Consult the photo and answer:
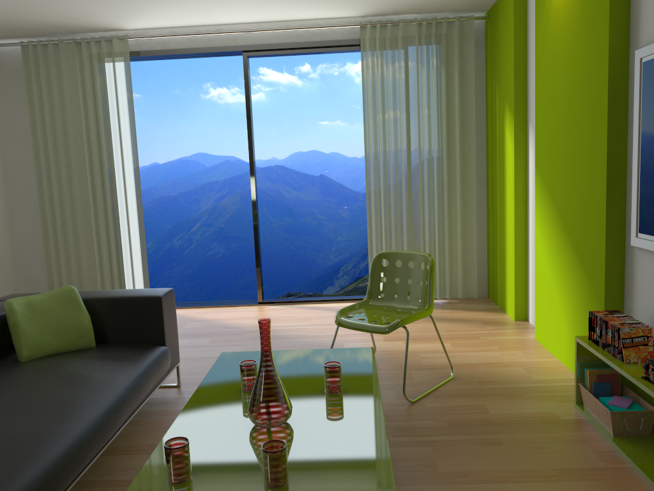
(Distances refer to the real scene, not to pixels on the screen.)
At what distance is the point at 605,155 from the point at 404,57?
264 centimetres

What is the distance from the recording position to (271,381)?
6.77 feet

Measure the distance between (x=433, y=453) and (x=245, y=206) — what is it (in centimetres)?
946

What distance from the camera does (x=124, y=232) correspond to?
5427 mm

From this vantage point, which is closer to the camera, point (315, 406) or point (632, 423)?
point (315, 406)

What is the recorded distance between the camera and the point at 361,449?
1.89 meters

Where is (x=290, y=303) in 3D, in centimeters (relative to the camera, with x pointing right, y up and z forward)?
(-35, -57, 557)

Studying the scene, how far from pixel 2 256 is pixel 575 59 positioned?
5.17 meters

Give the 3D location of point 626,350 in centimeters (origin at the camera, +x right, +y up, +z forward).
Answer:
(132, -46, 249)

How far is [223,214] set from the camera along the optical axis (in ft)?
37.9

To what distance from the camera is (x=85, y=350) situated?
3074 mm

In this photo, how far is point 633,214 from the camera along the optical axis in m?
2.77

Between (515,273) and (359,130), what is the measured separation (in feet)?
24.1

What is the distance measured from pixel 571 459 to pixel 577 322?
1096 mm

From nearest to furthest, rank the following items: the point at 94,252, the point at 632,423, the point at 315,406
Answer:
the point at 315,406, the point at 632,423, the point at 94,252

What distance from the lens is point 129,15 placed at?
471cm

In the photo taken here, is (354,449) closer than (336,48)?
Yes

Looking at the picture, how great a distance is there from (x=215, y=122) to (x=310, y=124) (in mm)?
1888

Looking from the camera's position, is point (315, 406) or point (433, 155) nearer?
point (315, 406)

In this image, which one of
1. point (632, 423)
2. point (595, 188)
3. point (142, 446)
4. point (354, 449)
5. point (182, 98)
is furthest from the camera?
point (182, 98)

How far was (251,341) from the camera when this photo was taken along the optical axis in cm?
438

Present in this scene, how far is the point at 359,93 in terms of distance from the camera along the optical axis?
11299 millimetres

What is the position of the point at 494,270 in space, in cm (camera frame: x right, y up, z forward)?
(154, -23, 523)
